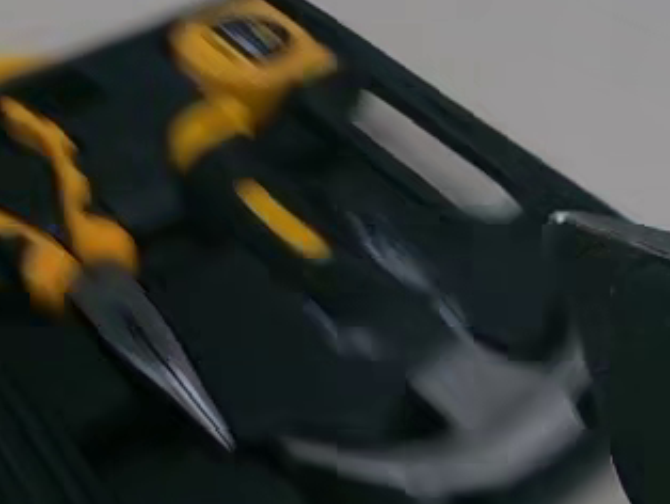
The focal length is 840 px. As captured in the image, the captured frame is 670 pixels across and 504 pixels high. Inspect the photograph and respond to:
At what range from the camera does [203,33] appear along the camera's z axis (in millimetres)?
319

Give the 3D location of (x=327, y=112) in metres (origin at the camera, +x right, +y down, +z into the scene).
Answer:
(-0.003, -0.051, 0.307)

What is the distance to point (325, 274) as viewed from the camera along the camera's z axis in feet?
0.83

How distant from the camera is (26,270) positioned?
23.7 centimetres

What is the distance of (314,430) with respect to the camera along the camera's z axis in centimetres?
22.3

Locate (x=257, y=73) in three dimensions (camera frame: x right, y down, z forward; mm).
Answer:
(-29, -66, 308)

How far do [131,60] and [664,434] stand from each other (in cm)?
27.2

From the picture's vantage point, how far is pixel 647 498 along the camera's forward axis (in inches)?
3.34

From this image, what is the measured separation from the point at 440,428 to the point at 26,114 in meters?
0.17

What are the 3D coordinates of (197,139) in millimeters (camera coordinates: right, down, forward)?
(-47, -38, 281)

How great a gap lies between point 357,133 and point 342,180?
2.4 cm

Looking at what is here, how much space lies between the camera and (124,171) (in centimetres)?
27.4

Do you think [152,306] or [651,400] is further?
[152,306]

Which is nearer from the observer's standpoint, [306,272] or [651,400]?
[651,400]

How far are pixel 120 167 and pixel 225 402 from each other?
9.5 cm

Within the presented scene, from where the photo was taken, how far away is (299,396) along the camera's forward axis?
0.23m

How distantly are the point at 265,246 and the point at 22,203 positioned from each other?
81mm

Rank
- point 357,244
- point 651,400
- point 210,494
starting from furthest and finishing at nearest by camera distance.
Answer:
point 357,244
point 210,494
point 651,400

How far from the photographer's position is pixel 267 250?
25.5 centimetres

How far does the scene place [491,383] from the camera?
23.4 cm

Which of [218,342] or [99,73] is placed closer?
[218,342]

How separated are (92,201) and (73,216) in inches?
0.40

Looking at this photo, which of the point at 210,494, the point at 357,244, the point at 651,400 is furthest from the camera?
the point at 357,244
